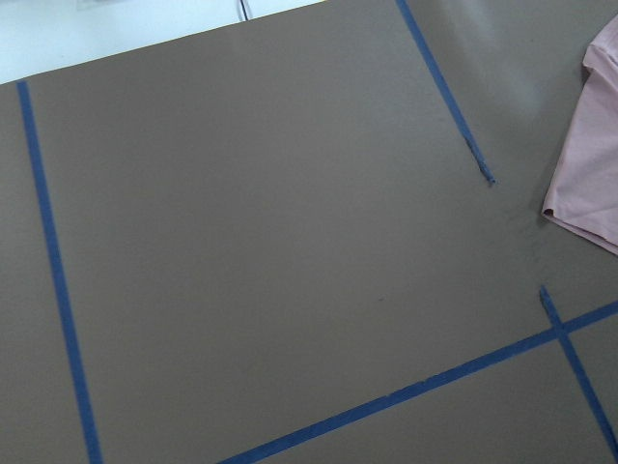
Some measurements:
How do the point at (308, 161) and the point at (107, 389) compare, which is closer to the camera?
point at (107, 389)

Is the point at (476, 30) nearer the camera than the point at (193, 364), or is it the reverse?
point at (193, 364)

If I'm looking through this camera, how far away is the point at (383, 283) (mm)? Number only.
406

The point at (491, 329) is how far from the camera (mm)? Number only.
400

